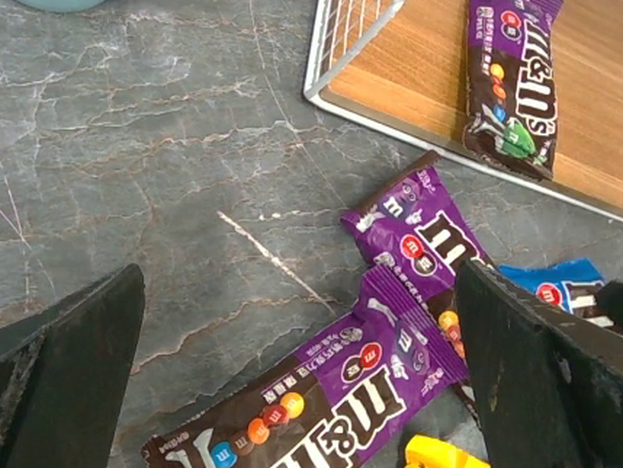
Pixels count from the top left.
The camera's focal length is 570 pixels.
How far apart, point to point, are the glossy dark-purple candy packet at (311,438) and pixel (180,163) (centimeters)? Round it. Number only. 12
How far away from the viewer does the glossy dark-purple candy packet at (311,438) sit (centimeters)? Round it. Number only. 22
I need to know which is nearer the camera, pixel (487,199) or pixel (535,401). pixel (535,401)
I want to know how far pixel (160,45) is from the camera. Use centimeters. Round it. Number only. 25
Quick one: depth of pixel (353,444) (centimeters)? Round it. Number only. 23
